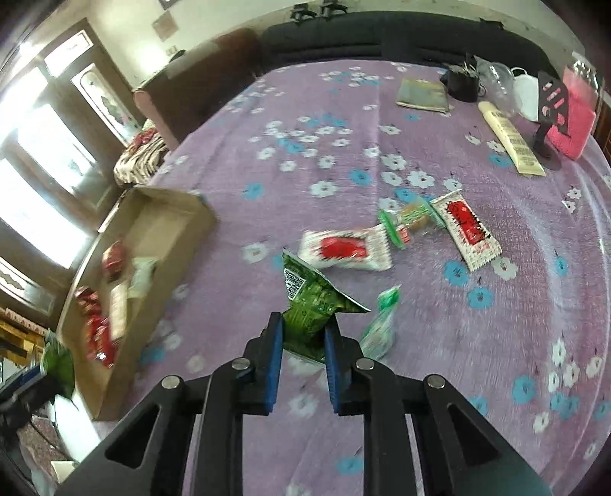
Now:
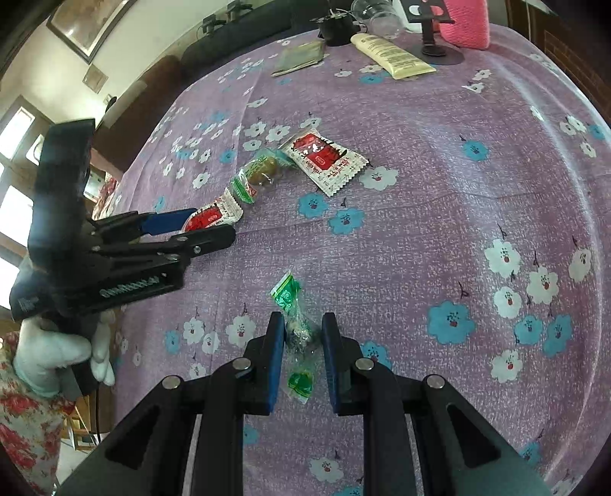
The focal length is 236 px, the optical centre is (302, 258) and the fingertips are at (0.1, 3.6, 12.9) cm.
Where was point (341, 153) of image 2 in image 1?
[486, 236]
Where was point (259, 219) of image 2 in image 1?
[405, 268]
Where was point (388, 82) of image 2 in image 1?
[512, 171]
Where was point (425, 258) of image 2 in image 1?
[521, 343]
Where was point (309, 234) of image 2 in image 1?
[451, 300]
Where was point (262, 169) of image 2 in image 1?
[421, 221]
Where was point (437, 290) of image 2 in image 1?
[523, 367]
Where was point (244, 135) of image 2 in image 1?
[381, 162]
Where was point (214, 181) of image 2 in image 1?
[343, 199]
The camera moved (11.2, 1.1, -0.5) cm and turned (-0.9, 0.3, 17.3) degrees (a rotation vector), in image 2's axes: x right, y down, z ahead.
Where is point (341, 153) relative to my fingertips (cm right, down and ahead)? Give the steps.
Same point in image 1: (486, 236)
Lens distortion: too large to triangulate
Depth ≈ 15.8 cm
Right of the camera ≈ 2.8 cm
Down from the camera ≈ -7.6 cm
From the fingertips = (right, down, depth) - fingertips = (2.8, -7.6, 15.8) - (0.1, 3.6, 12.9) = (2.7, -11.2, 2.9) cm
Between the fingers? no
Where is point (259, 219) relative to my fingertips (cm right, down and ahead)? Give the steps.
Same point in image 1: (405, 268)
Lens distortion: small
With the camera's turn undone = (405, 268) rotated by (0.9, -0.3, -17.3) degrees = (401, 233)
Disparity in x = 401 - 259 = 142 px
Pixels from centre = 401 - 302 = 99 px
Depth = (focal length · move right - pixels from centre · move ahead) / disparity = (236 · 11.2 - 99 · (-0.5)) / 142 = (2643.2 - (-49.5)) / 142 = 2692.7 / 142 = 19.0 cm
Right of the camera ≈ -3.6 cm
Down from the camera ≈ -3.1 cm
From the fingertips = (right, down, depth) - fingertips = (-3.6, -3.1, 19.0) - (0.1, 3.6, 12.9) = (-3.7, -6.7, 6.1) cm
Between the fingers? no
